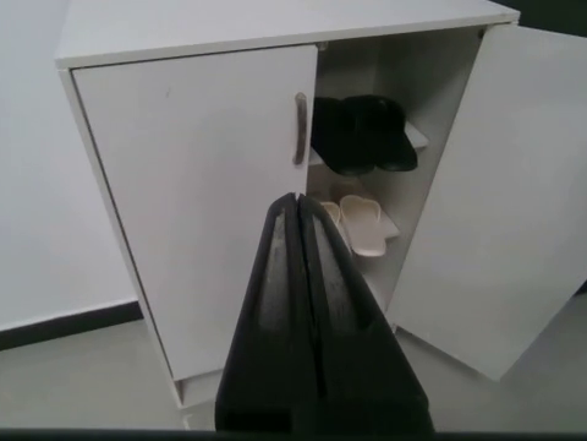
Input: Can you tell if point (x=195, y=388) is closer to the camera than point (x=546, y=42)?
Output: No
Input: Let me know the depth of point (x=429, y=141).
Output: 0.587 metres
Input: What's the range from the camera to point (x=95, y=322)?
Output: 0.855 metres
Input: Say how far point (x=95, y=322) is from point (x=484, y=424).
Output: 0.821 metres
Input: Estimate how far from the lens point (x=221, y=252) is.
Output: 0.508 metres
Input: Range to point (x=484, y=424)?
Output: 0.790 metres
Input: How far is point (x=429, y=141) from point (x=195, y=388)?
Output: 0.609 metres
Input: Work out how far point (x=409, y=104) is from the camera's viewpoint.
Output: 0.623 metres
